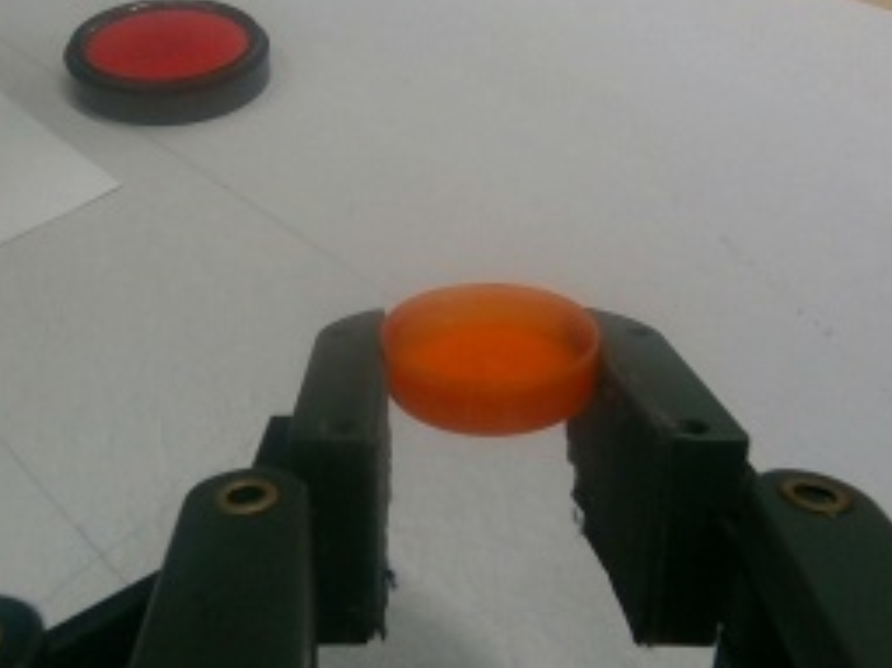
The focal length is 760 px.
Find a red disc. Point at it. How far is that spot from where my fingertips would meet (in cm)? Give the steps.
Where the fingertips would meet: pixel (474, 389), depth ≈ 11.2 cm
Red disc: pixel (166, 43), depth ≈ 26.3 cm
Ahead = object depth - fingertip depth = 26.3 - 11.2 = 15.1 cm
Right of the fingertips ≈ -9.5 cm
Down from the fingertips ≈ -10.9 cm
Distance = sqrt(ahead^2 + right^2 + down^2) = sqrt(15.1^2 + (-9.5)^2 + (-10.9)^2) = 20.9 cm
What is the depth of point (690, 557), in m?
0.07
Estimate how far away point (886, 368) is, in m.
0.19
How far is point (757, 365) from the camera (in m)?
0.19
